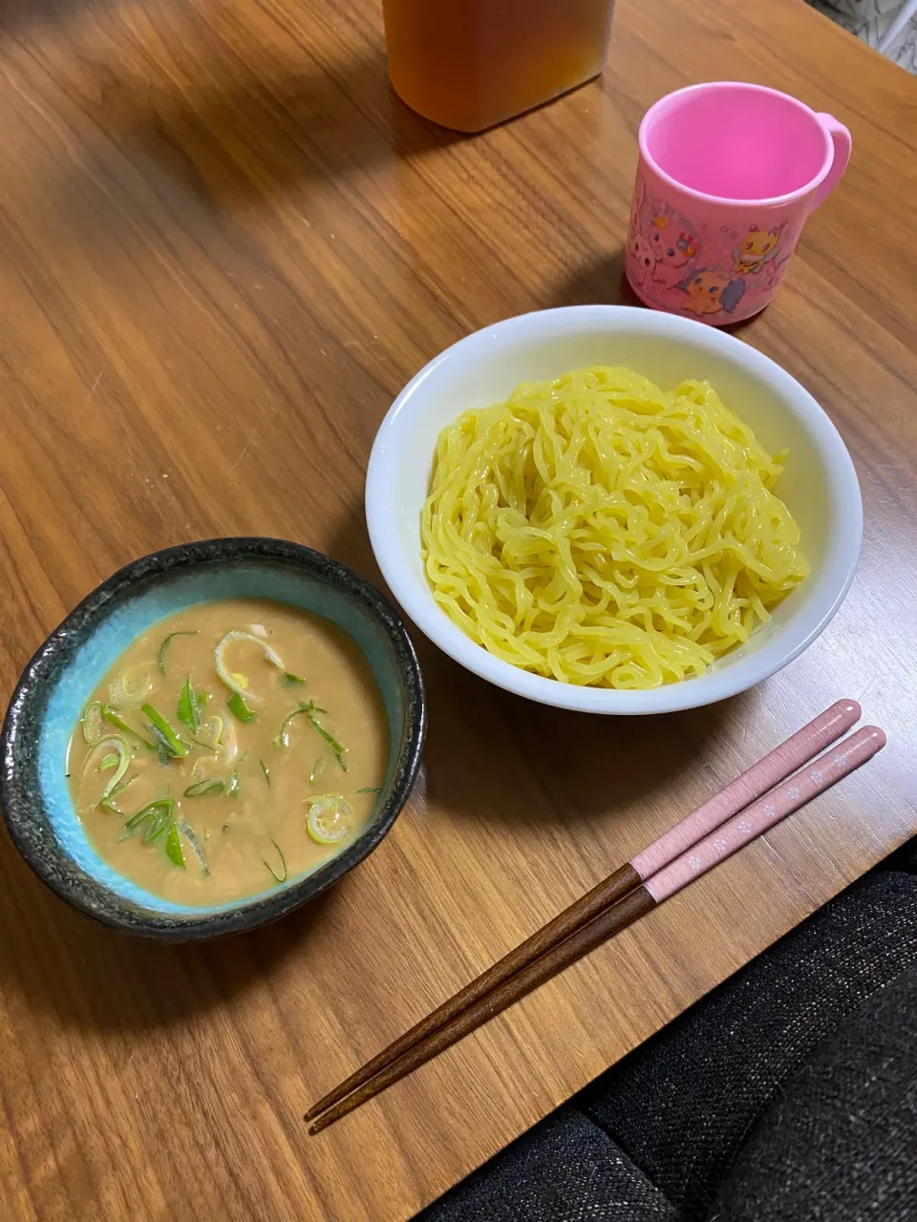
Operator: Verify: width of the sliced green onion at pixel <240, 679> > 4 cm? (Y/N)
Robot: N
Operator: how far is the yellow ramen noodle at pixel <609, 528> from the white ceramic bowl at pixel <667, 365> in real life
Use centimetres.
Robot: Straight line: 7.8 cm.
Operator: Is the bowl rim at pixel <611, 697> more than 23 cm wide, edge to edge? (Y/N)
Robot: N
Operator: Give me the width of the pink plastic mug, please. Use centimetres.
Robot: It's about 7.3 cm across.
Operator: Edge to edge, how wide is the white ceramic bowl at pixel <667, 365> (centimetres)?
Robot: Roughly 17.5 cm.
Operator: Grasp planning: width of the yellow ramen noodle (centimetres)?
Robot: My estimate is 13.2 cm.
